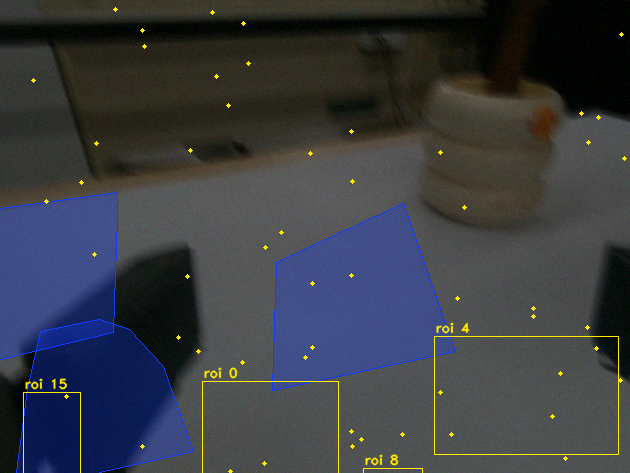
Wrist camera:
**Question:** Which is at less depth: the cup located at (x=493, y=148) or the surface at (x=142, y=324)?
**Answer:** surface at (x=142, y=324)

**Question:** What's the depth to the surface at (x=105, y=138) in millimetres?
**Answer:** 1342

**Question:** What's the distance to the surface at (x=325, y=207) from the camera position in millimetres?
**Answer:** 366

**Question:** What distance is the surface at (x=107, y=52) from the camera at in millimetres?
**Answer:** 1234

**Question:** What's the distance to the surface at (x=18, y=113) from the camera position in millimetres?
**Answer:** 1190

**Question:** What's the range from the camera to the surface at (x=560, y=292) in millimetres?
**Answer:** 256

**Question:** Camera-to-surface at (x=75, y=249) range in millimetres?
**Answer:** 315

